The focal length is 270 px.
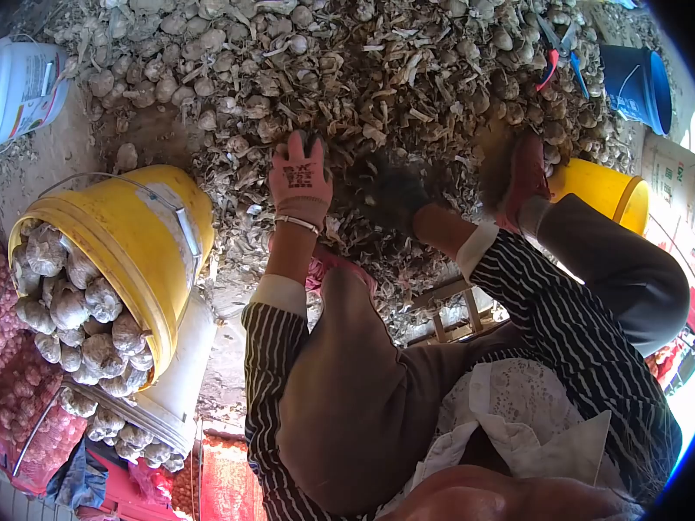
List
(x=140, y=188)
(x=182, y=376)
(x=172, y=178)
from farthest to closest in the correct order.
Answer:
(x=182, y=376) → (x=172, y=178) → (x=140, y=188)

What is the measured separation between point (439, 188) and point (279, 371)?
0.441 metres

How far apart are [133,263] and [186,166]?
0.308 m

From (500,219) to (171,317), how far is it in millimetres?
632

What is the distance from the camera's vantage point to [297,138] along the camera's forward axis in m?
0.361

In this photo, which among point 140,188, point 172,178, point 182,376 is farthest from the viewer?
point 182,376

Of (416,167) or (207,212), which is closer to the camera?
(207,212)

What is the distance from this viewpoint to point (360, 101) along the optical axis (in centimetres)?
40.3

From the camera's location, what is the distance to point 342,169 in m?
0.457

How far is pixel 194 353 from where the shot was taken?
487 millimetres

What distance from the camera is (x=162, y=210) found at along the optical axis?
296mm

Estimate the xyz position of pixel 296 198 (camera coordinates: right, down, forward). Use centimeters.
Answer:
(-7.1, -8.8, 36.7)

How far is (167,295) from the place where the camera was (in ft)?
0.847

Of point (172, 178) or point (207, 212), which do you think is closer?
point (172, 178)

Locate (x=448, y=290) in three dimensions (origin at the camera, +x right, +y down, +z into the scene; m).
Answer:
(0.264, 0.077, 0.660)

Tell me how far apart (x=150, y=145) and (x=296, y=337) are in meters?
0.466

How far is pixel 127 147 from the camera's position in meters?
0.351

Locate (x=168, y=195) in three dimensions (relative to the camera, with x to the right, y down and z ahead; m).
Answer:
(-0.266, -0.097, 0.325)

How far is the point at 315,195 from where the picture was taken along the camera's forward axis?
1.215ft

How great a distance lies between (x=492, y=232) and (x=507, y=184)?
307mm

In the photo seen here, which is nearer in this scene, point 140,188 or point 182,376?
point 140,188

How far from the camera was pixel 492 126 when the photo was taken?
45.2 cm

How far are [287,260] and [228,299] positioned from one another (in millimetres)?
335
